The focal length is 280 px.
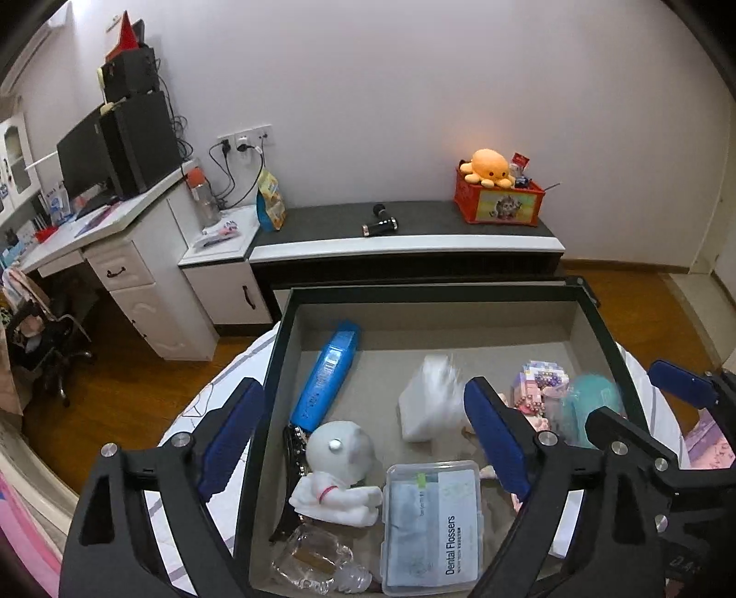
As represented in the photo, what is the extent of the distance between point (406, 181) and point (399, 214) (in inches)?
6.80

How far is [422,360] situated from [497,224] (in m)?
0.948

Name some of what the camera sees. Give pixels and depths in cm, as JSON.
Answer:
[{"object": "white power bank", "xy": [428, 400], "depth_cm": 17.5}, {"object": "dark-rimmed box", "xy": [602, 331], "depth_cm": 18.2}, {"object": "blue case", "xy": [327, 376], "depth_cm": 21.6}, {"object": "floss case", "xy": [433, 524], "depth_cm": 12.0}]

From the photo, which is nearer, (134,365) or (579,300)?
(579,300)

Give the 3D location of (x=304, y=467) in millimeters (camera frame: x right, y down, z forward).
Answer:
(-40, 114, 171)

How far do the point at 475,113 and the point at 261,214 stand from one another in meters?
0.930

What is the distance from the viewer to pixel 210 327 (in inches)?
44.66

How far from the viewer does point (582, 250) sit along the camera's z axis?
1294 mm

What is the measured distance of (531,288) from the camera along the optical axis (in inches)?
8.77

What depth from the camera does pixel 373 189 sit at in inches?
44.10

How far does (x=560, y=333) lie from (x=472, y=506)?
0.655ft

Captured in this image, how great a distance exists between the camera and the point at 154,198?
73.8 cm

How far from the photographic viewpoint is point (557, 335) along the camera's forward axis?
238 mm

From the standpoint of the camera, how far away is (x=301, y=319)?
0.244m

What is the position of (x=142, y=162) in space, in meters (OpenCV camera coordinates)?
(-0.772, -0.496, 0.680)

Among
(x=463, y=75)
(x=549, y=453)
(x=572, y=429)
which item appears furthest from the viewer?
(x=463, y=75)

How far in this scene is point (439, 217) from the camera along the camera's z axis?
102.9 centimetres

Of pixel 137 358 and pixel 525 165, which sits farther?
pixel 137 358
